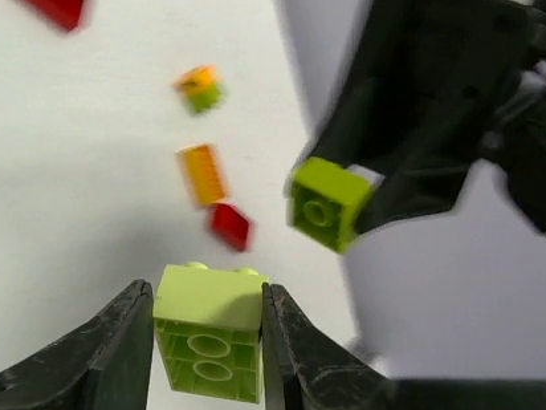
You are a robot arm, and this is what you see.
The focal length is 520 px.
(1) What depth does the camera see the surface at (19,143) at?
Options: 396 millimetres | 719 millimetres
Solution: 396 millimetres
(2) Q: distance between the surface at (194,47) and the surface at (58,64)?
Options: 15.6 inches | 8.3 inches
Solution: 8.3 inches
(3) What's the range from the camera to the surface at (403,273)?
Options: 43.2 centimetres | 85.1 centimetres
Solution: 85.1 centimetres
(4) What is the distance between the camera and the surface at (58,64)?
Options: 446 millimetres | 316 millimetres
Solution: 446 millimetres
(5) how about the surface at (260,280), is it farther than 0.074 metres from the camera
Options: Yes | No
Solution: Yes
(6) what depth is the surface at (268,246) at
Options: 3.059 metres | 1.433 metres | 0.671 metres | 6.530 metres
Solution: 0.671 metres
